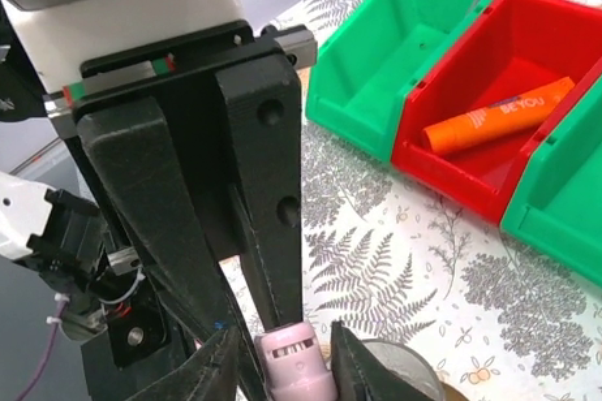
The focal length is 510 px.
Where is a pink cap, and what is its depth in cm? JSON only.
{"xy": [295, 373], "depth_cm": 12.6}
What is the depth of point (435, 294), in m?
0.44
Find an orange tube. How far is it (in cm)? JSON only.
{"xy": [497, 116], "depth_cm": 44.8}
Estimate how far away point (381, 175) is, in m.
0.51
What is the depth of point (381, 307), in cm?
45.8
